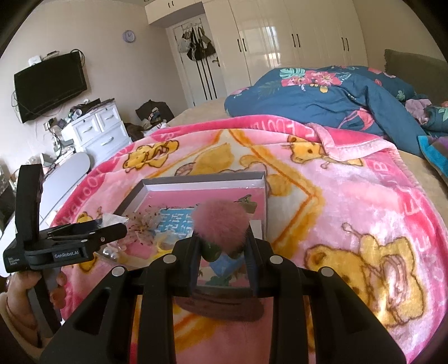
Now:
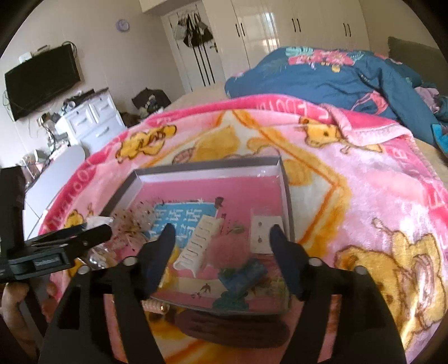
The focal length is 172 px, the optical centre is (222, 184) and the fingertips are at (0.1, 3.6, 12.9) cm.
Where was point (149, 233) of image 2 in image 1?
[155, 231]
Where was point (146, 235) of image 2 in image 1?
[152, 232]
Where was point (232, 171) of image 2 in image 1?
[225, 183]
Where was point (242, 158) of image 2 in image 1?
[235, 173]
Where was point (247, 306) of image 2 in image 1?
[230, 287]
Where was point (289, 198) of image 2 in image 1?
[267, 205]
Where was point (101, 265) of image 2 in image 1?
[113, 256]
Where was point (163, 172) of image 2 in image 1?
[166, 183]
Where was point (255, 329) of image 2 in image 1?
[235, 304]
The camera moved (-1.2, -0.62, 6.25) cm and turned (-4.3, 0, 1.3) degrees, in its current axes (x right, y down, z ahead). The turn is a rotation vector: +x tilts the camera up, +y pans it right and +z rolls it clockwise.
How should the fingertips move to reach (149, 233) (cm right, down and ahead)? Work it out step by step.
Same point in image 1: (155, 231)
Lens distortion: small
Without the rotation = (155, 231) rotated by (4.3, 0, -1.3) degrees = (157, 219)
Shift in y = 219 - 233 = -14 px
Pixels from centre = 219 - 184 = 35 px
Depth = (focal length * move down - pixels from centre * move ahead) / shift = (172 * (-0.62) - 35 * 6.25) / (-14) = (-106.64 - 218.75) / (-14) = -325.39 / (-14) = 23.2 cm
Right of the camera ~ -10.9 cm
Down from the camera ~ 7.3 cm
Offset = (right, down, depth) - fingertips = (-10.9, 7.3, 23.2) - (0.1, 3.6, 12.9) = (-11.0, 3.7, 10.3) cm
Is that point where the fingertips would close? no
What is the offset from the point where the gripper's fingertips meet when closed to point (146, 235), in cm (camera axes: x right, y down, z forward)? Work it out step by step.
Same point in image 1: (152, 232)
Lens distortion: significant, but it mostly cancels in the depth
Without the rotation = (152, 232) rotated by (4.3, 0, -1.3) degrees = (154, 220)
Shift in y = 220 - 235 = -15 px
Pixels from centre = 220 - 184 = 36 px
Depth = (focal length * move down - pixels from centre * move ahead) / shift = (172 * (-0.62) - 36 * 6.25) / (-15) = (-106.64 - 225) / (-15) = -331.64 / (-15) = 22.1 cm
Right of the camera ~ -10.9 cm
Down from the camera ~ 7.3 cm
Offset = (right, down, depth) - fingertips = (-10.9, 7.3, 22.1) - (0.1, 3.6, 12.9) = (-11.0, 3.7, 9.2) cm
Is that point where the fingertips would close? no
